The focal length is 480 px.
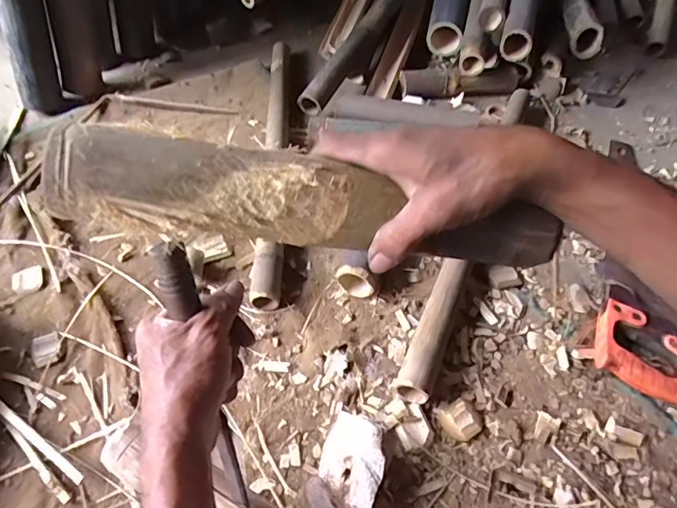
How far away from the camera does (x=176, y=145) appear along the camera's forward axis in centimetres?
31.8

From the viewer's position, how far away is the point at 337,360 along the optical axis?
0.603 m

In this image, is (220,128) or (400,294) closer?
(400,294)

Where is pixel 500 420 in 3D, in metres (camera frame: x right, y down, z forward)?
(0.192, 0.197, 0.570)

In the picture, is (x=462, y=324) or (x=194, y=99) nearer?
(x=462, y=324)

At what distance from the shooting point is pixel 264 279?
62.9cm

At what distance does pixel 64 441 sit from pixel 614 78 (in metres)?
1.168

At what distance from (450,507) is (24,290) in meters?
0.610

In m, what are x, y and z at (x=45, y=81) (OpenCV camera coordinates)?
(-0.534, -0.314, 0.877)

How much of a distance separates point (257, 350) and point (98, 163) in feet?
1.219

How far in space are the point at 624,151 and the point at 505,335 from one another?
0.470 m

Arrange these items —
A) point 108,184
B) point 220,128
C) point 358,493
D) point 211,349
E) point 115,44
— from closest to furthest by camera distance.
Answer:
point 108,184
point 211,349
point 358,493
point 220,128
point 115,44

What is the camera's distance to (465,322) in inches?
25.50

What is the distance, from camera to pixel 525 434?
1.843ft

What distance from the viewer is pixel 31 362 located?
1.972ft

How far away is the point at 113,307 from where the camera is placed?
2.135 feet

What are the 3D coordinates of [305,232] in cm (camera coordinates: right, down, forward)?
(-2.3, -1.5, 33.4)

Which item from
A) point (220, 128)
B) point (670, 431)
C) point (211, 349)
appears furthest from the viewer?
point (220, 128)

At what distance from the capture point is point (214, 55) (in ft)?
3.389

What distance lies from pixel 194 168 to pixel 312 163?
0.256 feet

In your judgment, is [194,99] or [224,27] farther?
[224,27]

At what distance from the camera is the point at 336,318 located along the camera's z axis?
2.163 ft

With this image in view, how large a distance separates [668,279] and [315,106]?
0.655 metres
